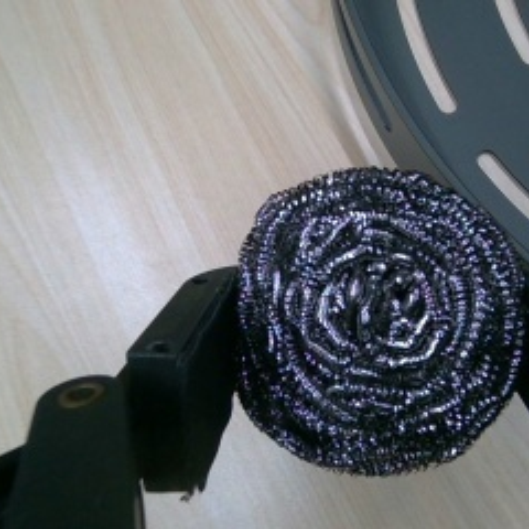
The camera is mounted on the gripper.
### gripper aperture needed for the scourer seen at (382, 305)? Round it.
roughly 0.05 m

